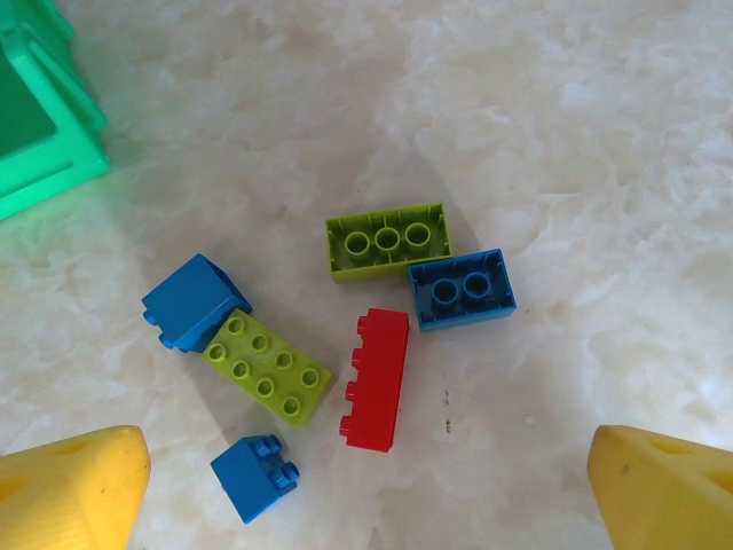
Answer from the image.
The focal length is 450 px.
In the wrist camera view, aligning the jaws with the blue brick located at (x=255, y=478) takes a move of 5 centimetres to the left and 9 centimetres down.
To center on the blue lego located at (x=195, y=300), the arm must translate left.
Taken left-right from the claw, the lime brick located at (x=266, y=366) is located 5 centimetres to the left.
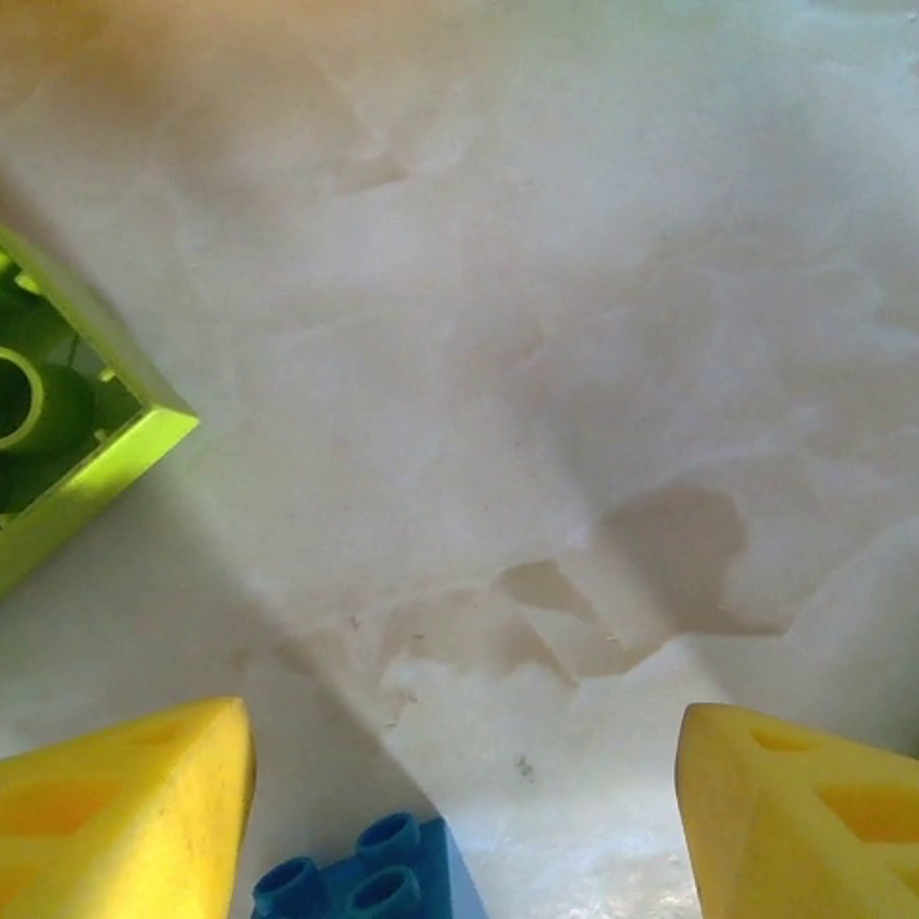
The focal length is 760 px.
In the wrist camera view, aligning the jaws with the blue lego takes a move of 1 centimetre to the left and 2 centimetres down.
